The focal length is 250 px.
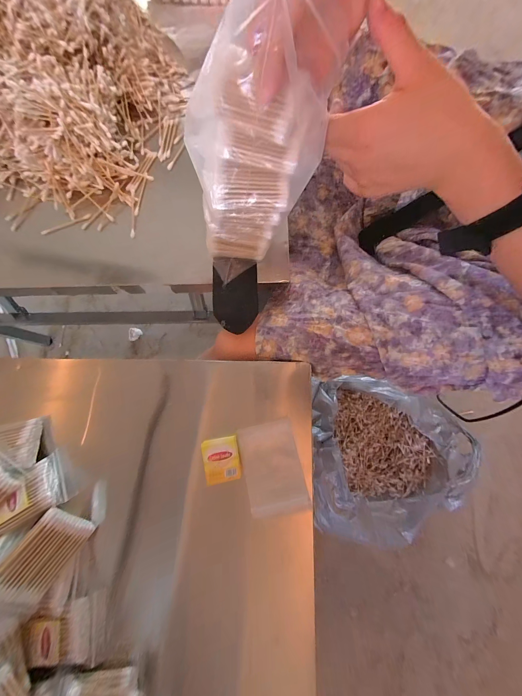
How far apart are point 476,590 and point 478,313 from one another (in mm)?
962

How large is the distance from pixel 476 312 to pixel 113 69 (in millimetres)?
598

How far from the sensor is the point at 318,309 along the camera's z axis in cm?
32.3

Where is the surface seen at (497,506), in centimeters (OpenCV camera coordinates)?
(77.1, 51.5, 80.6)

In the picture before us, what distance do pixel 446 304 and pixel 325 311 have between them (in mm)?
130

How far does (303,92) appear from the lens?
0.666ft

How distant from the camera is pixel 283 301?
363 mm

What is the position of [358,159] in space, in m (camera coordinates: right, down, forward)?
(0.086, -0.167, 0.219)

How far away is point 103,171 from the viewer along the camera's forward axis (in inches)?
13.71

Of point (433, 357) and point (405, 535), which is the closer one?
point (433, 357)

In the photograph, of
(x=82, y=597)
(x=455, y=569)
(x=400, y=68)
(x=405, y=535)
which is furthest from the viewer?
(x=455, y=569)

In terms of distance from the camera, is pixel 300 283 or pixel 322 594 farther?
pixel 322 594

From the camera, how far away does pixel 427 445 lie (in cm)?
63.3

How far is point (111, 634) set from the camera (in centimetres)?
30.3

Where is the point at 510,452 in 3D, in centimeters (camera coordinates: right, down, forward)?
(87.2, 36.7, 86.5)

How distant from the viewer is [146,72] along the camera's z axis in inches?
15.07

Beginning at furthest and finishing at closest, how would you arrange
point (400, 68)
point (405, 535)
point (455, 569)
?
point (455, 569) > point (405, 535) > point (400, 68)

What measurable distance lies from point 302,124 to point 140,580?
80.7 cm

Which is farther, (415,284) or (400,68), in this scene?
(415,284)

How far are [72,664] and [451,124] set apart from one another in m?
0.631

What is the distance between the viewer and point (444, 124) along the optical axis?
0.620ft

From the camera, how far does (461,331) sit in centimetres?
27.0

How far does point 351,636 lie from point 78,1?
1371 millimetres
